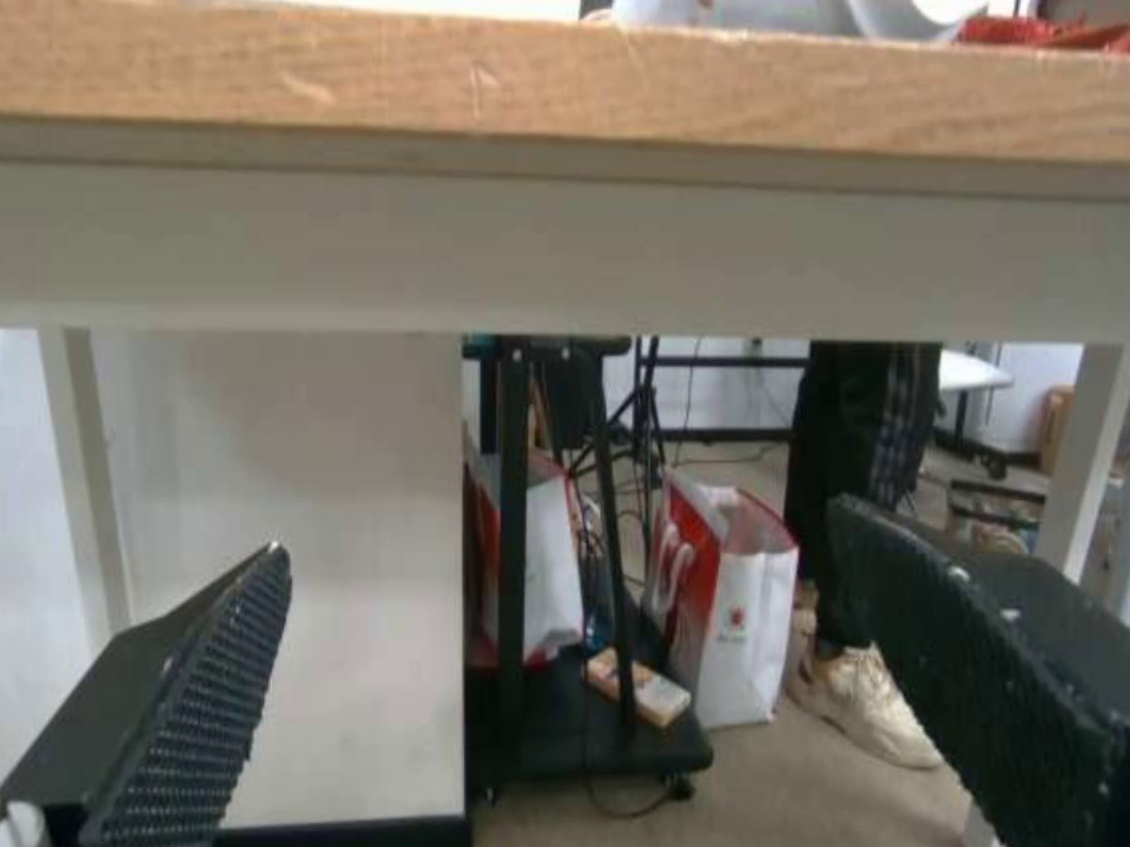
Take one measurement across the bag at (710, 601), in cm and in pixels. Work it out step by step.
Actual size ≈ 30.4 cm
Edge pixels: (645, 592), (790, 614)
Size in the image = √((790 - 645)² + (614 - 592)²) = 147 px
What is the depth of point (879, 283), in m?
0.262
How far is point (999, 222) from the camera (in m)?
0.260
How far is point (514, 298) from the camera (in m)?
0.252
